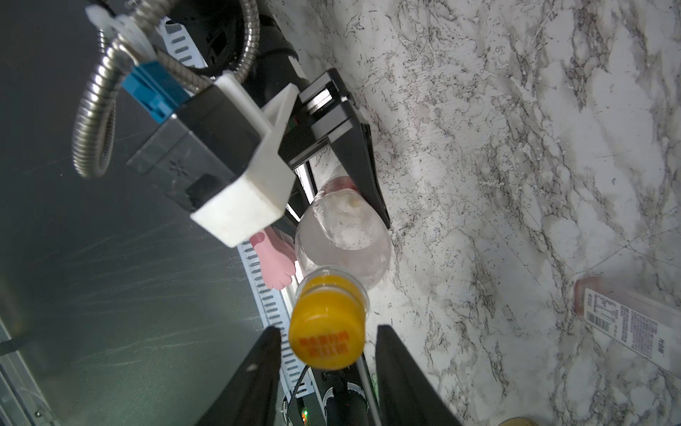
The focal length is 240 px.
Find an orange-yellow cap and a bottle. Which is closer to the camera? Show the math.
Orange-yellow cap: pixel (327, 317), depth: about 7.7 cm
Bottle: pixel (344, 244), depth: about 14.1 cm
Compare the depths: 7.7 < 14.1
Closer: orange-yellow cap
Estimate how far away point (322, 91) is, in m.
0.137
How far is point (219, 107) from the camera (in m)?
0.083
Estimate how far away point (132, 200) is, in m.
0.327
